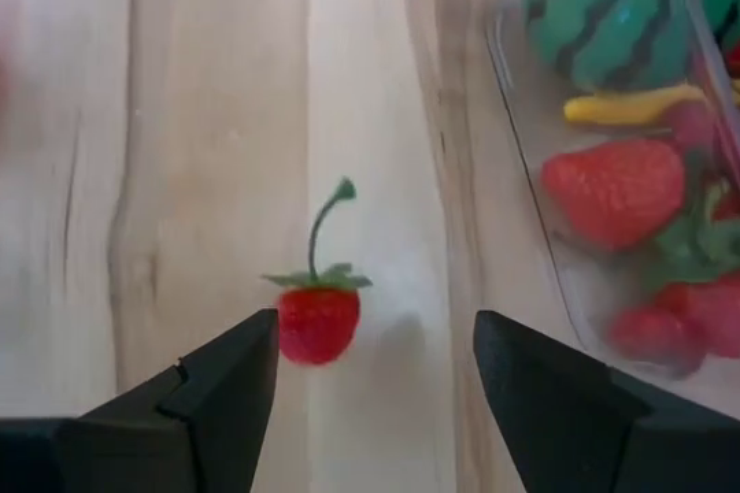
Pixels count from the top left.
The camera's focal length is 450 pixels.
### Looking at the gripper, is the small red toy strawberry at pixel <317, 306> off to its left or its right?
Left.

